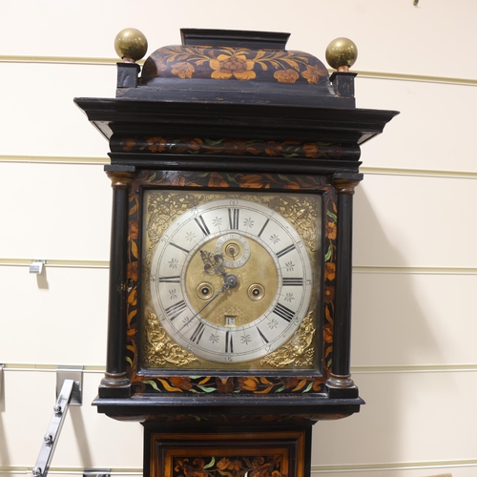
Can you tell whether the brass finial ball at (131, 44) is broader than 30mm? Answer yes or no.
Yes.
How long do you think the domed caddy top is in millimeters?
Roughly 382mm.
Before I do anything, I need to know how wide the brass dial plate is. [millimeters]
Roughly 334mm.
